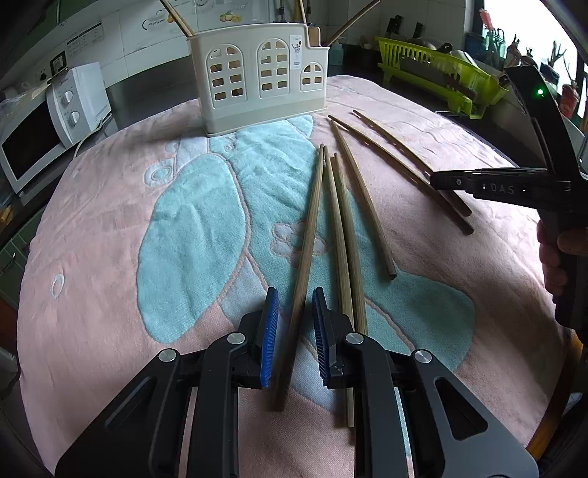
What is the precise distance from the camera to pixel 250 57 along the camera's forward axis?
205 millimetres

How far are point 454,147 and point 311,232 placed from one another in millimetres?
289

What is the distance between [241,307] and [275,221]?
69 millimetres

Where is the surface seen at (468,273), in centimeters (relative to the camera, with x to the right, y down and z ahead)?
(13.2, 2.7, 13.6)

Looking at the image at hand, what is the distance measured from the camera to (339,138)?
24.6 centimetres

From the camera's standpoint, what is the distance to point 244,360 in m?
0.068

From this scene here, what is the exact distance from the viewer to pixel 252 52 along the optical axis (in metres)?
0.200

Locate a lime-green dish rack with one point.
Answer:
[479, 81]

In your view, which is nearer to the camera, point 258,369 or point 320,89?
point 258,369

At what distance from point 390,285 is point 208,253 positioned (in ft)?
0.402

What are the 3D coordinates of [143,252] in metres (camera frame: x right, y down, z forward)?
(-0.118, 0.011, 0.146)

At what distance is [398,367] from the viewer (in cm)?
6.3

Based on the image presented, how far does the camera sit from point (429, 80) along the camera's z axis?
50.2 cm

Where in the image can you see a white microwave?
(44, 128)

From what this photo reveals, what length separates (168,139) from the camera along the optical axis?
0.885ft

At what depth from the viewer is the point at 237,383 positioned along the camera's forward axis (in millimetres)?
61

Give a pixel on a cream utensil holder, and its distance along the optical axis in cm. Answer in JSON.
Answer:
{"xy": [259, 81], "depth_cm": 23.4}

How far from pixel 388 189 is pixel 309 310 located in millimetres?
132

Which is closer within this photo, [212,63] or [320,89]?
[212,63]

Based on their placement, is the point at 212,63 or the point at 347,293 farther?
the point at 212,63
